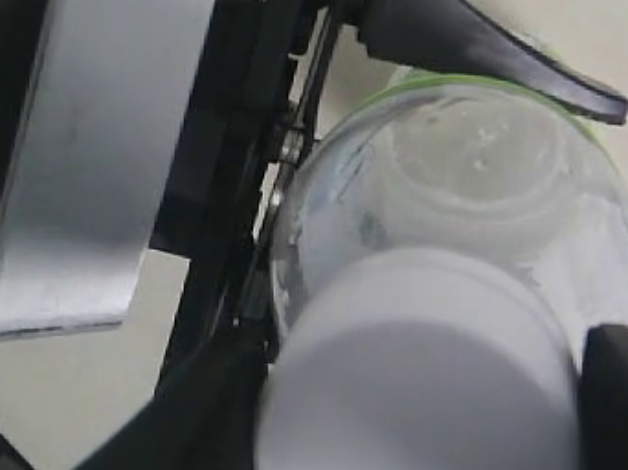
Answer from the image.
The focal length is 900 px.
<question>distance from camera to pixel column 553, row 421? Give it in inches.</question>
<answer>About 4.0 in.</answer>
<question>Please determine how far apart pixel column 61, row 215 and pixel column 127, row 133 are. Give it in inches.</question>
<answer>About 0.6 in.</answer>
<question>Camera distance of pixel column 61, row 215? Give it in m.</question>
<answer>About 0.144 m.</answer>
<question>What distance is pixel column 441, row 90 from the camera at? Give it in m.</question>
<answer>About 0.166 m.</answer>
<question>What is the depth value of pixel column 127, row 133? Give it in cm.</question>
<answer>About 14.1 cm.</answer>
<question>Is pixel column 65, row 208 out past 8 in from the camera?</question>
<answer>Nope.</answer>
